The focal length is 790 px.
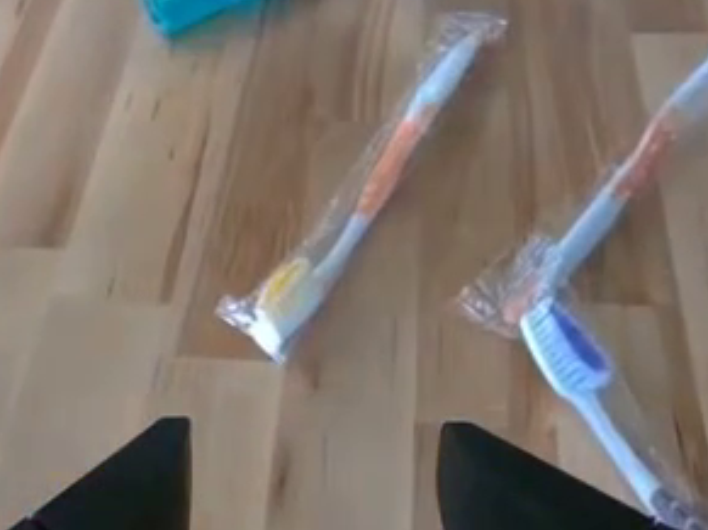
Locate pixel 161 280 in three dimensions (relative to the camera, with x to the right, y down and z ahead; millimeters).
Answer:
(-72, 6, 289)

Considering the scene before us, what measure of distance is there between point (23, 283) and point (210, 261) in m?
0.072

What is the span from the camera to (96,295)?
285mm

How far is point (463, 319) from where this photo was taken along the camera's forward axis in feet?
0.915

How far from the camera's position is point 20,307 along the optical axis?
0.920 ft

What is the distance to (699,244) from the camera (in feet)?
0.980

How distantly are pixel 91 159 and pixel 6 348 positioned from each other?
9.5 centimetres

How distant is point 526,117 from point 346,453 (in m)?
0.165

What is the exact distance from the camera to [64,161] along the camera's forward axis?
0.325m

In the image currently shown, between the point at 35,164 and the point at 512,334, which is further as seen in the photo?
the point at 35,164

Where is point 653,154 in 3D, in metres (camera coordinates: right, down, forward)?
(0.113, -0.041, 0.324)

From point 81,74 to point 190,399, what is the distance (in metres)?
0.181

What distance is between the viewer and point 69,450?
0.810 ft

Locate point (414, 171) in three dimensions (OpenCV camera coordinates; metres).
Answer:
(0.023, -0.036, 0.321)

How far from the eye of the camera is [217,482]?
0.792ft

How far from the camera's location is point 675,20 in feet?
1.226

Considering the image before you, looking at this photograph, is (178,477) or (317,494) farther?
(317,494)

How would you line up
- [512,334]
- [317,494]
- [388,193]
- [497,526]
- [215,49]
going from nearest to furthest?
[497,526], [317,494], [512,334], [388,193], [215,49]

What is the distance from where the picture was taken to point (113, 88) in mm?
352

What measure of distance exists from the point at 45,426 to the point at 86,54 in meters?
0.193

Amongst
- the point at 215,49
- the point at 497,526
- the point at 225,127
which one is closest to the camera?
the point at 497,526

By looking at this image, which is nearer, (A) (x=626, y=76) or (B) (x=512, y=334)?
(B) (x=512, y=334)

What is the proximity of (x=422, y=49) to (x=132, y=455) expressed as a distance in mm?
305
